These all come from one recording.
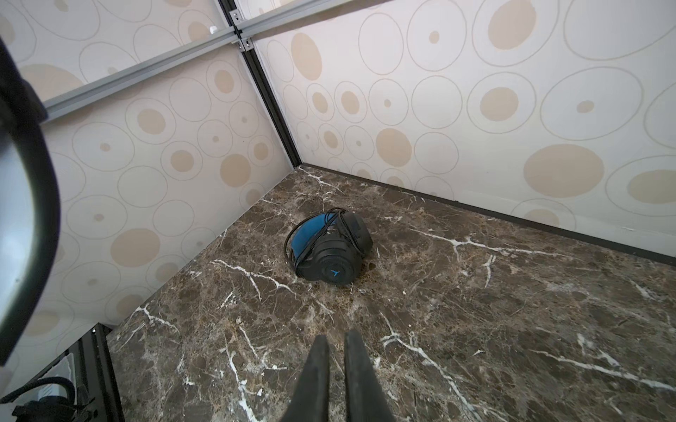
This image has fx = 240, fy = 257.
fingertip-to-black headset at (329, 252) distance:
34.8 cm
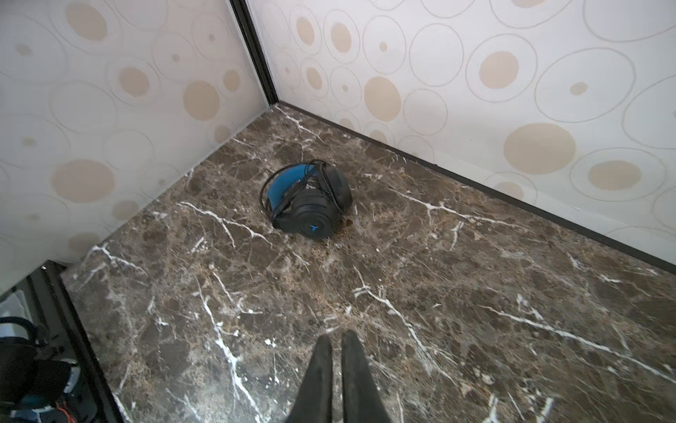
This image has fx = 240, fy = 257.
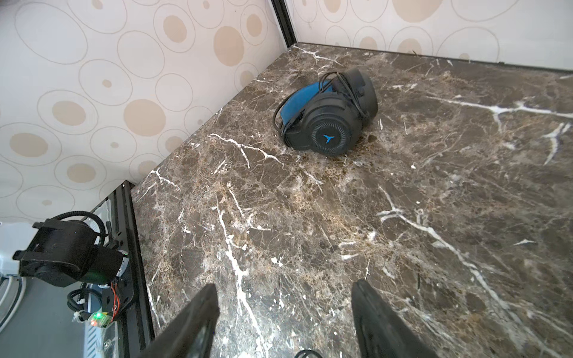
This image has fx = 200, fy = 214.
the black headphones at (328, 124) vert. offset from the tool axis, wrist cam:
up 1.4 cm
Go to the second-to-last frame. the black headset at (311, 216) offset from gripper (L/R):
left 4.4 cm
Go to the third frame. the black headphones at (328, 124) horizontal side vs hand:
right
